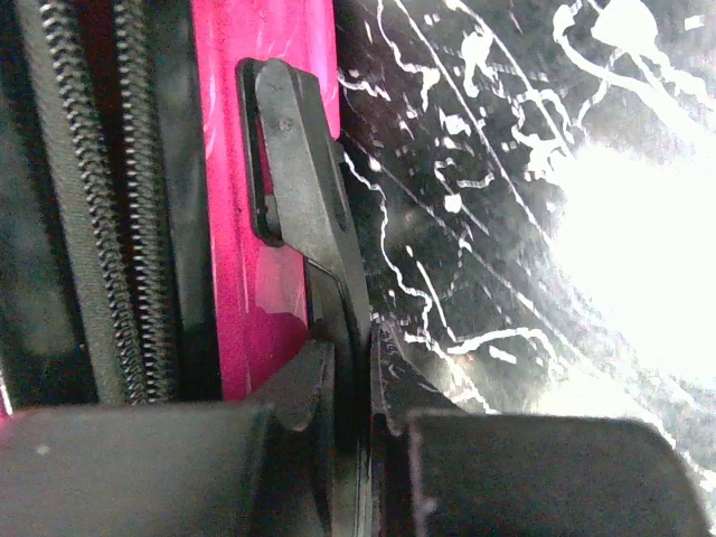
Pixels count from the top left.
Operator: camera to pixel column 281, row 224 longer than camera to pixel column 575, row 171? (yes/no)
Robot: no
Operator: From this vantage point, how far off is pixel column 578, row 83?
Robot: 0.15 m
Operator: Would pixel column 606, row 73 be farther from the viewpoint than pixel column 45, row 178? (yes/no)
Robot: yes
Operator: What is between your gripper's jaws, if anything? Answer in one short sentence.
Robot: A thin black strip, which looks like a handle or strap, is between the jaws.
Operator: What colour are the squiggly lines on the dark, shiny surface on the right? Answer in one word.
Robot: White
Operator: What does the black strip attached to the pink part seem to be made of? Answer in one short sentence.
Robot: It seems to be made of smooth plastic or rubber.
